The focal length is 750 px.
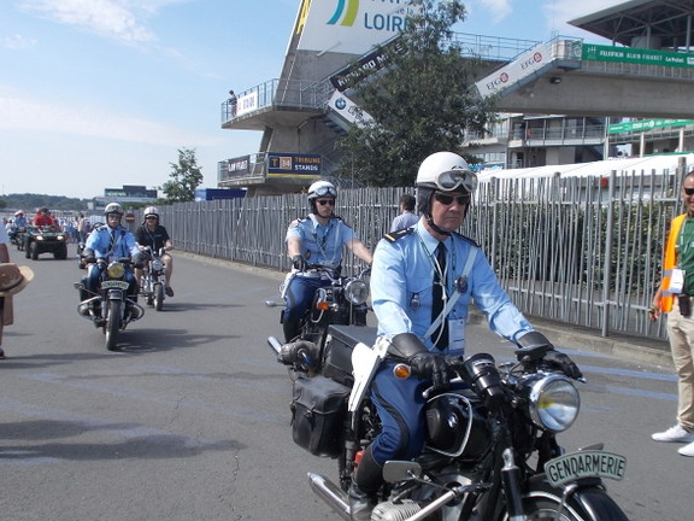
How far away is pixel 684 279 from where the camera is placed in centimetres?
561

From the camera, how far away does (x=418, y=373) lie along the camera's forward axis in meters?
2.90

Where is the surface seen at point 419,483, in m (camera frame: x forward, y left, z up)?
(3.18, -0.31, -0.95)

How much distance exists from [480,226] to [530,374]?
10.2 metres

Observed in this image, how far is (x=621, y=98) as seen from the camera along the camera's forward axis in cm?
3649

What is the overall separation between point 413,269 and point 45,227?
2933 cm

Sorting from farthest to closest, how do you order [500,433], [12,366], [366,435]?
[12,366]
[366,435]
[500,433]

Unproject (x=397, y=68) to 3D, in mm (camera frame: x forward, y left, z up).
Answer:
(19651, -1299, 4967)

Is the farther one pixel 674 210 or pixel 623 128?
pixel 623 128

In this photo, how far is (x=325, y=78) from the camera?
48.0 meters

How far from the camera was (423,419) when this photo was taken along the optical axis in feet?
10.4

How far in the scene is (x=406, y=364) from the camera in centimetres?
309

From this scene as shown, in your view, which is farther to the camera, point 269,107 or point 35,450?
point 269,107

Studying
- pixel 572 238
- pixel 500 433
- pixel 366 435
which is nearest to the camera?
pixel 500 433

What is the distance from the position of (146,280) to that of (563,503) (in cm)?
1238

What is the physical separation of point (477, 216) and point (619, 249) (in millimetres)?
3475

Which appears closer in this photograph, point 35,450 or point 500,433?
point 500,433

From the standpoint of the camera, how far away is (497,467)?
2.83 metres

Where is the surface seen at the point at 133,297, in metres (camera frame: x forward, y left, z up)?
(10.63, 3.00, -0.52)

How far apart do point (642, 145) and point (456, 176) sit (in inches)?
2371

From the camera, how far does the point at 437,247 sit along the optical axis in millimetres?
3573

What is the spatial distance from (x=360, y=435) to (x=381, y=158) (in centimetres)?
1685

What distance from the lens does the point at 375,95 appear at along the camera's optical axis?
64.5 feet
